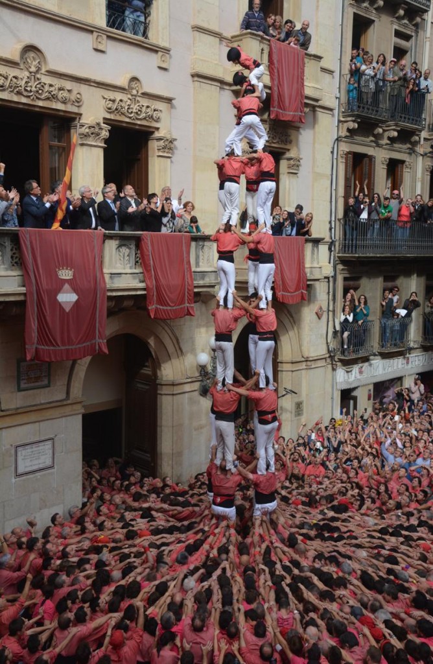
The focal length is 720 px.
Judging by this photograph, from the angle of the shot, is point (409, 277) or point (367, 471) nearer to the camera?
point (367, 471)

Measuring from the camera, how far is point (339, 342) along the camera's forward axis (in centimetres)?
2280

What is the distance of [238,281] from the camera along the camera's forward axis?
62.3 feet

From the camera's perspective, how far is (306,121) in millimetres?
21688

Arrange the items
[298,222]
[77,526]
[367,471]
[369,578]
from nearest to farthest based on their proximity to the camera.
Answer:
1. [369,578]
2. [77,526]
3. [367,471]
4. [298,222]

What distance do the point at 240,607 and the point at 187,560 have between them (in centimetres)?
161

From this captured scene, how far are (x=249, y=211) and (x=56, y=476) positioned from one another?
6.70m

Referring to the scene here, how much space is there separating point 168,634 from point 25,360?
21.2 feet

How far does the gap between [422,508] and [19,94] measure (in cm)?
1191

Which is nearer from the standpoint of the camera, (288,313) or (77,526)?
(77,526)

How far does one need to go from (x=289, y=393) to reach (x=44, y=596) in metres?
11.7

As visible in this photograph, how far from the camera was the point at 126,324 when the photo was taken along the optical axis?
16.4 meters

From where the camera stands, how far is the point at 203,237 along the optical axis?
16.6 m

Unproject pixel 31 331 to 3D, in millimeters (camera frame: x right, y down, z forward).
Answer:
(-3330, -6, 13000)

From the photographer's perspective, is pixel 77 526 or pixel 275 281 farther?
pixel 275 281

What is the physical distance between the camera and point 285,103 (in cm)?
1997

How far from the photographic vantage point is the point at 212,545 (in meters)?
12.4

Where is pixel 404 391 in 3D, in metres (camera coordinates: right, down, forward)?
(6.53, 2.08, 25.06)

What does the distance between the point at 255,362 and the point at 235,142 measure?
398 centimetres

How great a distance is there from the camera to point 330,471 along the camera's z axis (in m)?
17.2

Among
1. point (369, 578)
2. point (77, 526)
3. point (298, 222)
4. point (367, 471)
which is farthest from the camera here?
point (298, 222)

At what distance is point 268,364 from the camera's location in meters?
13.1

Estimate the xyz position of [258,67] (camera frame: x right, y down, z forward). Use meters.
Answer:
(0.77, -4.84, 13.23)
